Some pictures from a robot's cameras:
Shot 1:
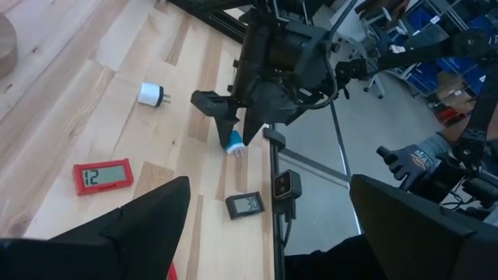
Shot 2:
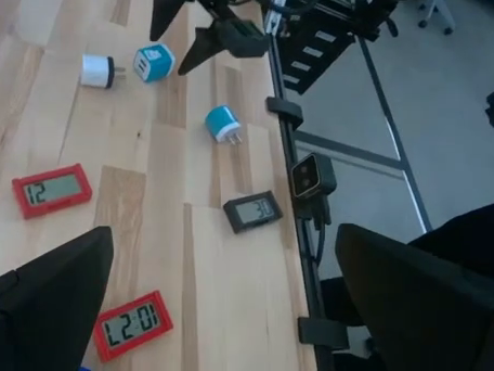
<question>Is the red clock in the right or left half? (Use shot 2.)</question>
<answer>Left</answer>
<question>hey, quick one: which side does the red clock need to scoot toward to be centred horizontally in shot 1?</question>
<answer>Right</answer>
